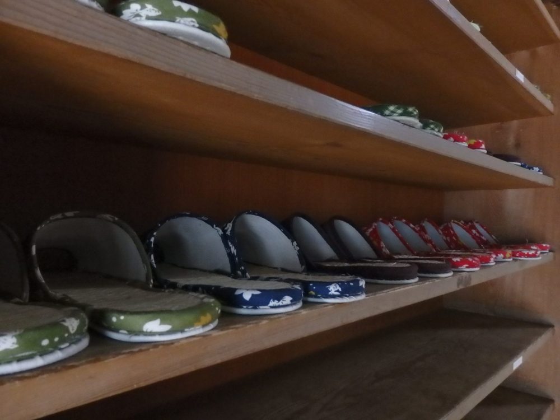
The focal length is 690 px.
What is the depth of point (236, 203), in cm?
84.5
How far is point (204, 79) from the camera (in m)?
0.499
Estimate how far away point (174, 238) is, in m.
0.724
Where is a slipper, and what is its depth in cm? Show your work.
Pixel: (113, 280)
Edges: (34, 233), (200, 332)
Size in pixels = sqrt((200 - 34)**2 + (332 - 233)**2) = 193 px
Real size ~ 16.5 cm
Depth = focal length * real size / size in pixels = 690 * 16.5 / 193 = 59.0 cm
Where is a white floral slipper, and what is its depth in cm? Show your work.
Pixel: (213, 266)
Edges: (150, 232), (293, 310)
Size in pixels = sqrt((293 - 150)**2 + (310 - 232)**2) = 163 px
Real size ~ 16.1 cm
Depth = focal length * real size / size in pixels = 690 * 16.1 / 163 = 68.2 cm
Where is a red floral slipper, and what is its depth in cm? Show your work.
Pixel: (414, 247)
Edges: (367, 230), (479, 268)
Size in pixels = sqrt((479 - 367)**2 + (268 - 230)**2) = 118 px
Real size ~ 18.4 cm
Depth = focal length * real size / size in pixels = 690 * 18.4 / 118 = 107.6 cm
